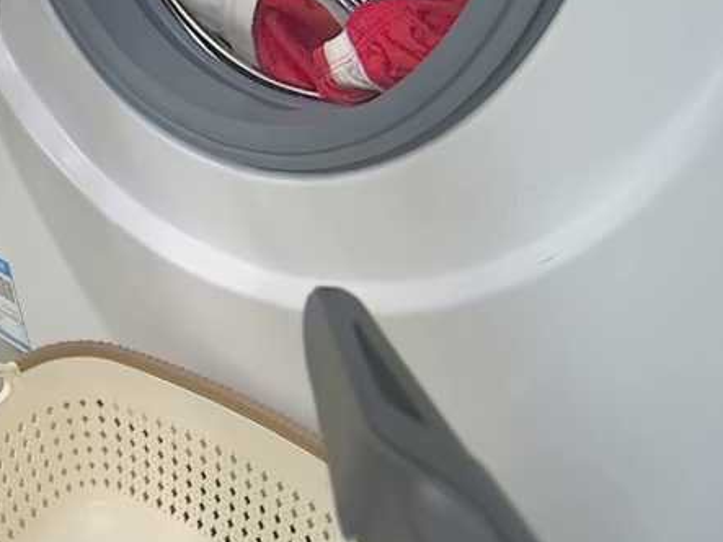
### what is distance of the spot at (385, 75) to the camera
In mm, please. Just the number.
440

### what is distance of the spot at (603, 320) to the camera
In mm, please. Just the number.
368

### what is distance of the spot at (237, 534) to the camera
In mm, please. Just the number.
560

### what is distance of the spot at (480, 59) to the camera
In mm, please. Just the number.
345

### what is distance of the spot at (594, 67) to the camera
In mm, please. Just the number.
331

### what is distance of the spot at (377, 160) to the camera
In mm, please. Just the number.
405

